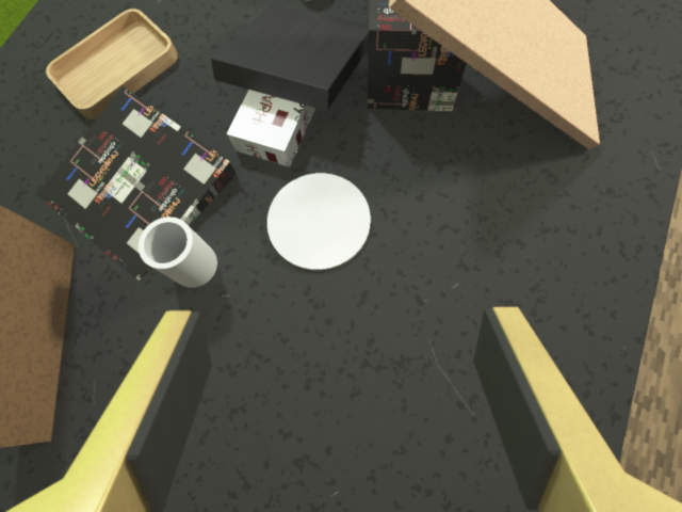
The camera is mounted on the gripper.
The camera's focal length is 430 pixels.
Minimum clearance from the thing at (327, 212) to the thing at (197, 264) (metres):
0.047
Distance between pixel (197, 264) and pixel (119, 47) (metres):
0.264
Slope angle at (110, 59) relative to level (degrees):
0
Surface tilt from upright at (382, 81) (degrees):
0
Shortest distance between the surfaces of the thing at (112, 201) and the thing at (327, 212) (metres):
0.044
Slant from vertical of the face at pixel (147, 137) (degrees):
80
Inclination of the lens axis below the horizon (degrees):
72
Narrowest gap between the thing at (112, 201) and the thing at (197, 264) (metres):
0.009
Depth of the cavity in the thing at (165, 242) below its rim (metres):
0.053
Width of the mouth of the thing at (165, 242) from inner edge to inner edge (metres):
0.031
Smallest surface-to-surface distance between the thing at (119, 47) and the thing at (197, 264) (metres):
0.162
